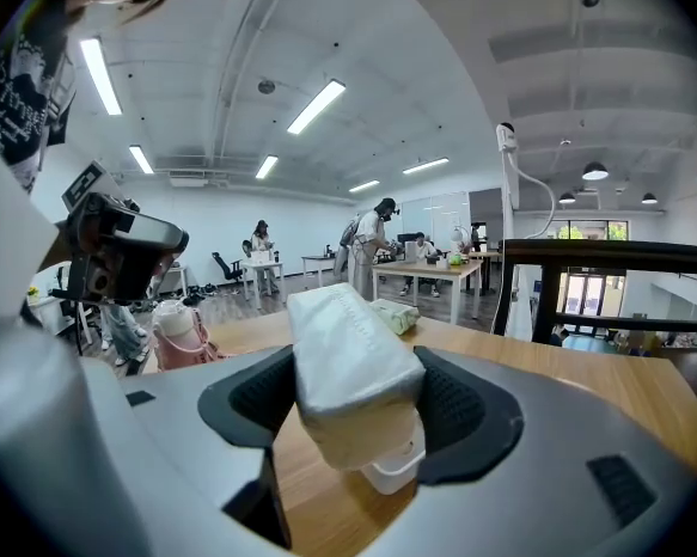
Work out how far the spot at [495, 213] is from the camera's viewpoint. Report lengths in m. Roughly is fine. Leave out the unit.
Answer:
3.46
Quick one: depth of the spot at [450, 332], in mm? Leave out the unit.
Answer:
467
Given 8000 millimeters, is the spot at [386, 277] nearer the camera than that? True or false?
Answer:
true
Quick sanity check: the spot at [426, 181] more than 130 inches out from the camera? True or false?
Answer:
true
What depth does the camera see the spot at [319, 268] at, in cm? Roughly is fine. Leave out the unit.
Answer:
389
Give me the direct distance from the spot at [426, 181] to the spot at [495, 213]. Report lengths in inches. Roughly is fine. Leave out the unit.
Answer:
83
